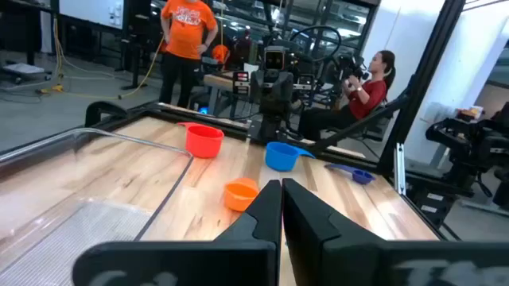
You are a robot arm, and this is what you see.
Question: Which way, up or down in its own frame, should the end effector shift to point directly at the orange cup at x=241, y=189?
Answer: Down.

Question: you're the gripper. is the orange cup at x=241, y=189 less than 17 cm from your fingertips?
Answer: No.

